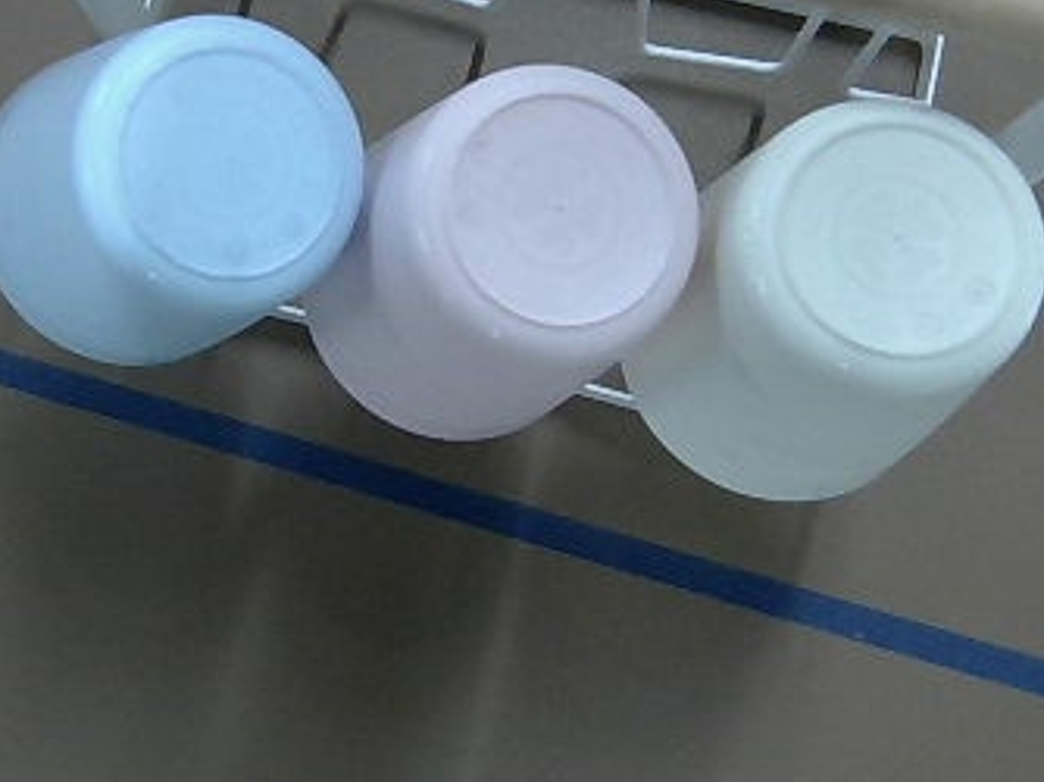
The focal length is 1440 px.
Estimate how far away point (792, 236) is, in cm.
26.0
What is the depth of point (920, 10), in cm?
25.3
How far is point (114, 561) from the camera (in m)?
0.410
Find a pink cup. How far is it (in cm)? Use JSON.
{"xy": [523, 248], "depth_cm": 26.2}
